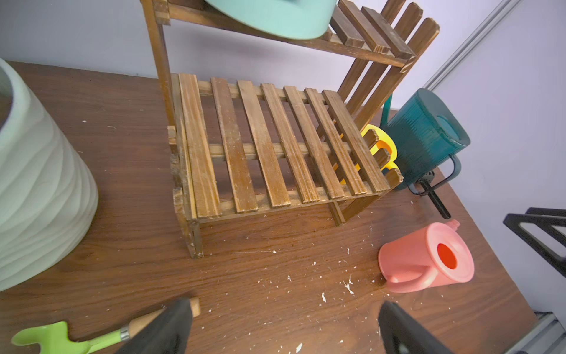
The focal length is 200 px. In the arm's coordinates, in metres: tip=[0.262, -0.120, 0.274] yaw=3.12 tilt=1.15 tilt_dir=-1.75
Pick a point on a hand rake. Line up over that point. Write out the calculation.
Hand rake: pixel (55, 336)
Going straight down, the gripper lands at: (226, 338)
Gap right in the image ≈ -0.193 m
Gap up in the image ≈ -0.001 m
Image right, in the arm's axes = (cos(yaw), sin(yaw)) = (cos(3.12), sin(3.12)) = (-1.000, 0.022)
Image up, in the arm's axes = (-sin(yaw), cos(yaw)) = (-0.022, -1.000)
Move = gap right × image right + gap up × image up = -0.193 × (-1.000, 0.022) + (-0.001) × (-0.022, -1.000) = (0.193, -0.003) m
New position = tip + move = (0.262, -0.120) + (0.193, -0.003) = (0.455, -0.123) m
Distance to move = √(0.193² + (-0.003)²) = 0.193 m
Lined up before the move (within 0.02 m)? 0.193 ≥ 0.02, so no
